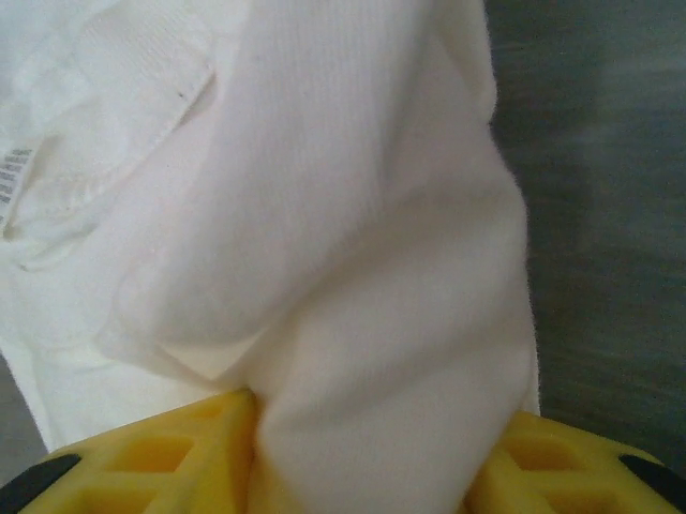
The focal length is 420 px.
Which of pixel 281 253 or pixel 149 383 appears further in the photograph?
pixel 149 383

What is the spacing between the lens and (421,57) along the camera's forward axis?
0.206ft

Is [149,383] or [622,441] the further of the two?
[149,383]

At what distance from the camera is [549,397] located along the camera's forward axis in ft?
0.282

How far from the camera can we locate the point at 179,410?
80mm

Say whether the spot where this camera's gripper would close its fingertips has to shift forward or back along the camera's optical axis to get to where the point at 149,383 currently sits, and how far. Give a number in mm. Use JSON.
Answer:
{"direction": "forward", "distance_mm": 18}

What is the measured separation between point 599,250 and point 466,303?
31mm

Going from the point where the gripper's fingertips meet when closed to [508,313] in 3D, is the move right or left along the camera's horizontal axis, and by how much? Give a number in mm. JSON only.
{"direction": "right", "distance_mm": 25}

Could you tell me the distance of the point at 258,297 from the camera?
7.0 centimetres

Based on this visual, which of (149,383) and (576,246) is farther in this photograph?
(149,383)

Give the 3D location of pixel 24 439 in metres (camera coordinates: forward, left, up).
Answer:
(0.348, 0.271, -0.156)

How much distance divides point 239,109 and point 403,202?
31 millimetres

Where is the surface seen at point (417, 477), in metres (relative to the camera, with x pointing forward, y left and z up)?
(0.063, -0.011, -0.034)

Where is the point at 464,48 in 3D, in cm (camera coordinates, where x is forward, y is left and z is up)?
(7.2, -2.0, 3.5)

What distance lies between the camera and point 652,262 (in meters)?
0.072

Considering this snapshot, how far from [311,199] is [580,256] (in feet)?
0.169

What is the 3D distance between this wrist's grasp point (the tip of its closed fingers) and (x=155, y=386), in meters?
0.053

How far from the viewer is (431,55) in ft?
0.214

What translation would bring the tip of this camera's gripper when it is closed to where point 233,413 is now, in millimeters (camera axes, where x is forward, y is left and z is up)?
(-15, 22, 5)

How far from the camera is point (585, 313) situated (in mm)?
79

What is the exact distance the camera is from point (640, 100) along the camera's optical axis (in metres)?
0.067

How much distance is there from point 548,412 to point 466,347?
3.6 centimetres

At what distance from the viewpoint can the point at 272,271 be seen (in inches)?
2.70

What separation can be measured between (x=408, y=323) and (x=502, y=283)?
0.016 meters
